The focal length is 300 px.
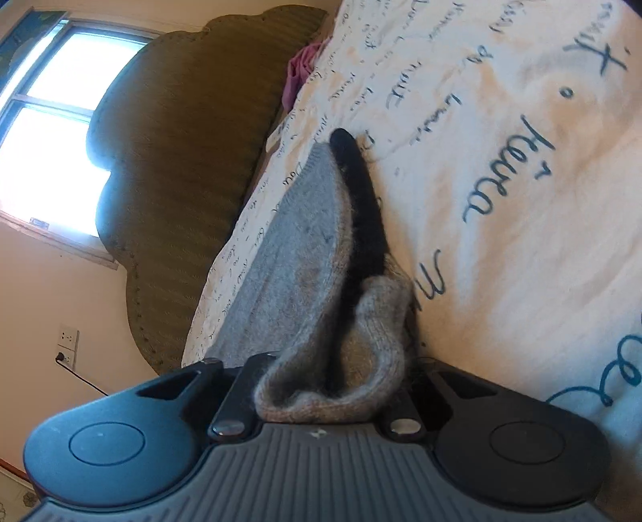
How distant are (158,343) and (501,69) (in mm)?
1132

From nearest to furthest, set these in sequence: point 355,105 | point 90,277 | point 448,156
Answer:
point 448,156
point 355,105
point 90,277

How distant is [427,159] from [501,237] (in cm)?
6.1

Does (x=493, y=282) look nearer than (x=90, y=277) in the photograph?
Yes

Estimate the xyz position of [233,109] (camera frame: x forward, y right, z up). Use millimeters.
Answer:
(1113, -359, 677)

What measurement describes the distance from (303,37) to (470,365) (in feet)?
5.794

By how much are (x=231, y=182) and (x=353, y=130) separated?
0.973m

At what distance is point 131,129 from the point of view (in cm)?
93.2

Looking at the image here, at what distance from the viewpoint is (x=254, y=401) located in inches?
2.61

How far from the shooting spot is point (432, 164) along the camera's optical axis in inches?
4.66

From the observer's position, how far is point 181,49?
101.7cm

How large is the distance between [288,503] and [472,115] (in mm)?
135

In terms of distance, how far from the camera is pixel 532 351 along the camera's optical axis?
60 mm

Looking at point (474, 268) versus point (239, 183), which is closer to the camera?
point (474, 268)

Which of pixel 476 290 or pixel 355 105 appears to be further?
pixel 355 105

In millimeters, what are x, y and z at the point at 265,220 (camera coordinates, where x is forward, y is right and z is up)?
(388, -69, 64)

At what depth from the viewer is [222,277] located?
22.94 inches

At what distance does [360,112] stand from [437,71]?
9.7 centimetres

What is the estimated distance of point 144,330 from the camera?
0.931 metres

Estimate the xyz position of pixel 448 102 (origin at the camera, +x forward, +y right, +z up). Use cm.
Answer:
(11.6, 6.1, 7.8)

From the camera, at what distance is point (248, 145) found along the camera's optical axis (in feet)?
3.717

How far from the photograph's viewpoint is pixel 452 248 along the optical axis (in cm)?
9.7

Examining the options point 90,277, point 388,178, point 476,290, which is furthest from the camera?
point 90,277
